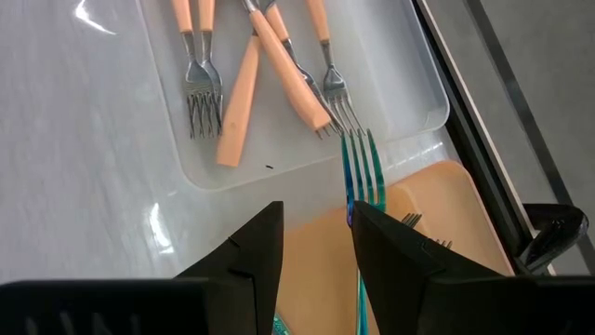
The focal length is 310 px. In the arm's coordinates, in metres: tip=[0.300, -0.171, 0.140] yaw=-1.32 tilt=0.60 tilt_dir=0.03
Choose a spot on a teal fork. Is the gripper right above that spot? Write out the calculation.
Teal fork: pixel (370, 192)
Where the gripper would land: (283, 228)
Error right in the image ≈ 0.047 m
Error up in the image ≈ 0.021 m
Image right, in the arm's axes = (cos(yaw), sin(yaw)) = (cos(-1.32), sin(-1.32)) = (0.248, -0.969)
Image up, in the arm's axes = (-sin(yaw), cos(yaw)) = (0.969, 0.248)
Move = error right × image right + error up × image up = 0.047 × (0.248, -0.969) + 0.021 × (0.969, 0.248) = (0.032, -0.040) m
New position = tip + move = (0.300, -0.171) + (0.032, -0.040) = (0.332, -0.211) m
Length of the move = √(0.032² + (-0.040)²) = 0.051 m
Lined up (within 0.02 m)? 0.051 ≥ 0.02, so no
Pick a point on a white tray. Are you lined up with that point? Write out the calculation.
White tray: pixel (385, 63)
Where the gripper would land: (283, 228)
Error right in the image ≈ 0.088 m
Error up in the image ≈ 0.145 m
Image right, in the arm's axes = (cos(yaw), sin(yaw)) = (cos(-1.32), sin(-1.32)) = (0.248, -0.969)
Image up, in the arm's axes = (-sin(yaw), cos(yaw)) = (0.969, 0.248)
Move = error right × image right + error up × image up = 0.088 × (0.248, -0.969) + 0.145 × (0.969, 0.248) = (0.162, -0.049) m
New position = tip + move = (0.300, -0.171) + (0.162, -0.049) = (0.462, -0.220) m
Length of the move = √(0.162² + (-0.049)²) = 0.169 m
Lined up (within 0.02 m)? 0.169 ≥ 0.02, so no
